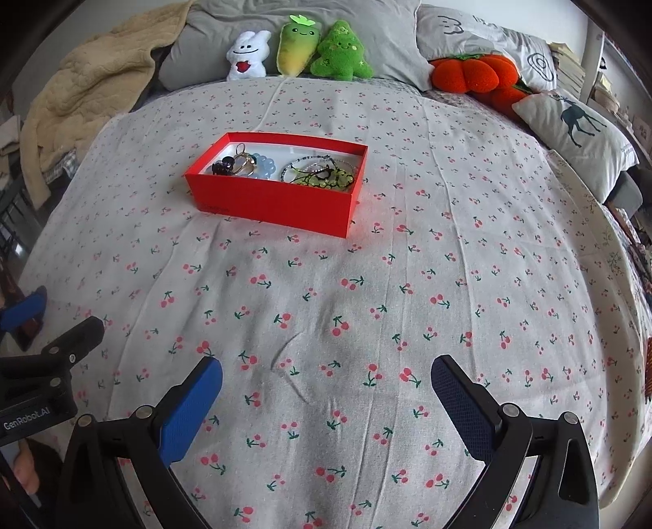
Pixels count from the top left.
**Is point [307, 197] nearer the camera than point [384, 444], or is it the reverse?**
point [384, 444]

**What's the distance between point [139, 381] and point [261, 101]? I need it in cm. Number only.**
49.0

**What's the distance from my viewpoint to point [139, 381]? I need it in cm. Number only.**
14.9

